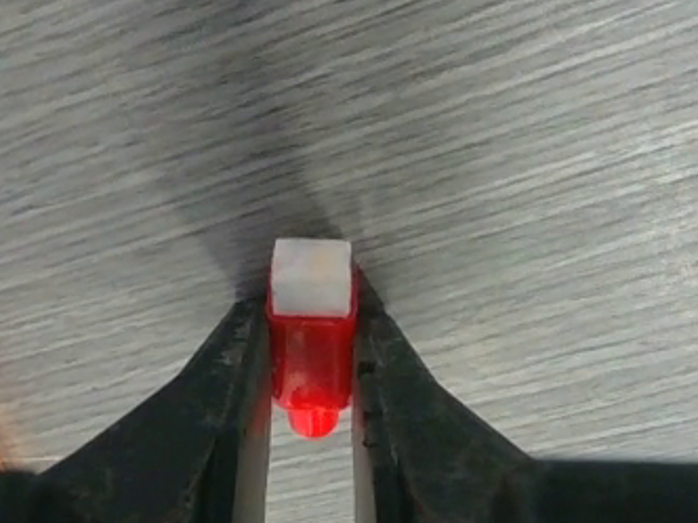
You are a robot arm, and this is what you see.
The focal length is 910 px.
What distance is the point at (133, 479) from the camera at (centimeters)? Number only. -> 7.5
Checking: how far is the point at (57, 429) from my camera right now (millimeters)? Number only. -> 178
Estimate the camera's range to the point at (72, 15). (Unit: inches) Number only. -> 4.2
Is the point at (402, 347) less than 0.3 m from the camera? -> Yes.
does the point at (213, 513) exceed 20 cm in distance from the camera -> No.
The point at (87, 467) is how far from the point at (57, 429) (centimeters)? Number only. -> 10.6
